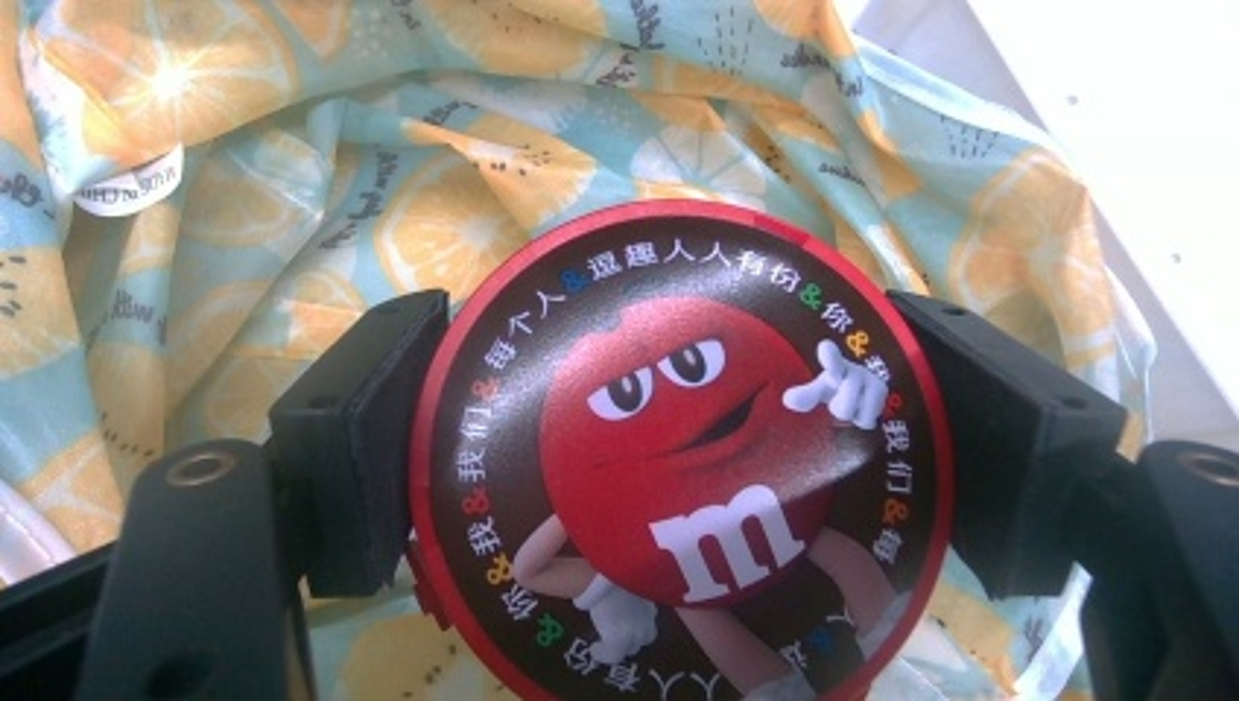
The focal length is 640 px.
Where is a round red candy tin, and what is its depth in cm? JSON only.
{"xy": [682, 454], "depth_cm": 8.2}
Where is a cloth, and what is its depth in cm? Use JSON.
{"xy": [363, 138], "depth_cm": 16.4}
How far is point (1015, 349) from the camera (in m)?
0.085
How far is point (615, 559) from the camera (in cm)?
8.1
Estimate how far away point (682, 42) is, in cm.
14.8
